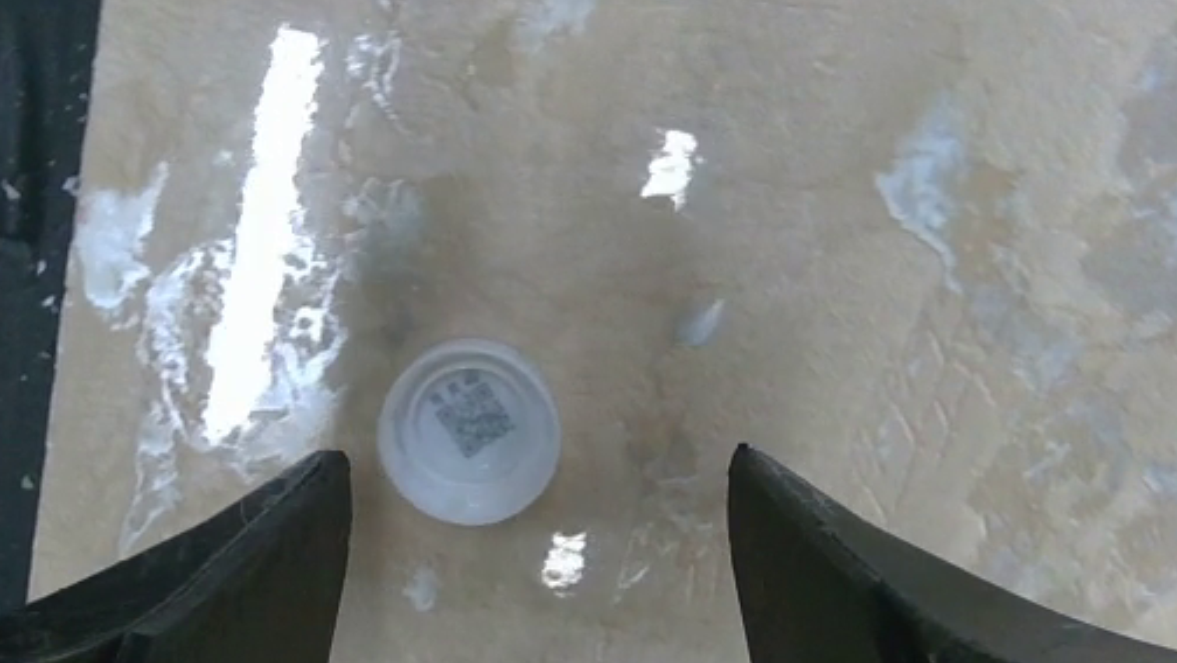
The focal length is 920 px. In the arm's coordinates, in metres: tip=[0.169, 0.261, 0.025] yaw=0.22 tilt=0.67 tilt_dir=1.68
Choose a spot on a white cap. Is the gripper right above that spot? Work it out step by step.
White cap: at (468, 430)
Going straight down, the gripper lands at: (528, 436)
Error right in the image ≈ -0.011 m
Error up in the image ≈ 0.001 m
Image right, in the arm's axes = (cos(yaw), sin(yaw)) = (cos(0.22), sin(0.22)) = (0.976, 0.218)
Image up, in the arm's axes = (-sin(yaw), cos(yaw)) = (-0.218, 0.976)
Move = error right * image right + error up * image up = -0.011 * (0.976, 0.218) + 0.001 * (-0.218, 0.976) = (-0.011, -0.001) m
Target = tip + move = (0.169, 0.261) + (-0.011, -0.001) = (0.158, 0.260) m
Distance to move = sqrt((-0.011)^2 + (-0.001)^2) = 0.011 m
Lined up (within 0.02 m)? 0.011 < 0.02, so yes
